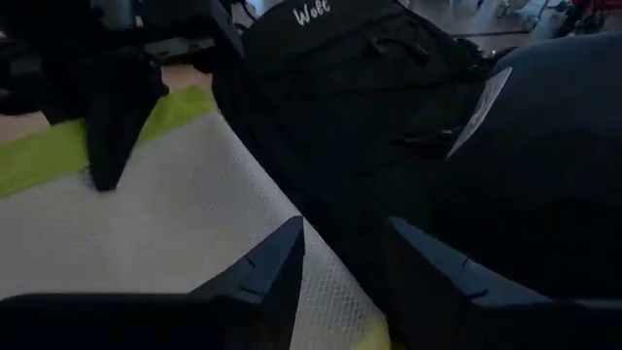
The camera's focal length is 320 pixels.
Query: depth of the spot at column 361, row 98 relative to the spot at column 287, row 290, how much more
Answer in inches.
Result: My estimate is 8.8 inches.
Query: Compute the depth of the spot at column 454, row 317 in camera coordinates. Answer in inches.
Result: Roughly 2.5 inches from the viewpoint.
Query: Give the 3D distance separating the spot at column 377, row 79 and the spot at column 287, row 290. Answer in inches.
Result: My estimate is 10.8 inches.
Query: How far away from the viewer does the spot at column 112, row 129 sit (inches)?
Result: I'd estimate 7.6 inches.
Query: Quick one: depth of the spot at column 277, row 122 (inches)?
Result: Roughly 11.4 inches from the viewpoint.
